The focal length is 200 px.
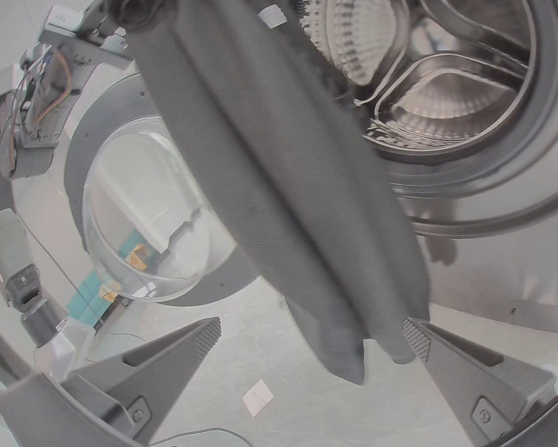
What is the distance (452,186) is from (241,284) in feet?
1.27

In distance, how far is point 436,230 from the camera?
206 mm

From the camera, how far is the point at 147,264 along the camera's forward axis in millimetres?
344

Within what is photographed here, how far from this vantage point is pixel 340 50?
1.215 ft

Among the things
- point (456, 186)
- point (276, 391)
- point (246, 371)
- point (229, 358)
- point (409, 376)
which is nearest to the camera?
point (456, 186)

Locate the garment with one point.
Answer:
(283, 179)

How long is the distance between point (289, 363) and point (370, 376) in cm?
21.8

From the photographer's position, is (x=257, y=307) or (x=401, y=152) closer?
(x=401, y=152)

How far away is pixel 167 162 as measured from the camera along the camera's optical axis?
267mm

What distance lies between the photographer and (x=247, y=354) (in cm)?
55.8

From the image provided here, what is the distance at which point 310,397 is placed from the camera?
0.35 m

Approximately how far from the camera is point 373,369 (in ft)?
1.04

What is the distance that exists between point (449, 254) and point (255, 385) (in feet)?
1.83

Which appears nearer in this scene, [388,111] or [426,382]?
[426,382]

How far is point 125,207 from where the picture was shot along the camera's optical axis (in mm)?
297

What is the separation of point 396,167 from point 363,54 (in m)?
0.34

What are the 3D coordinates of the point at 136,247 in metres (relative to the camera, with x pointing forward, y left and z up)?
(0.330, 0.269, -0.045)

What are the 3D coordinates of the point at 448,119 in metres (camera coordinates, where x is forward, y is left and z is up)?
(0.300, -0.362, 0.231)
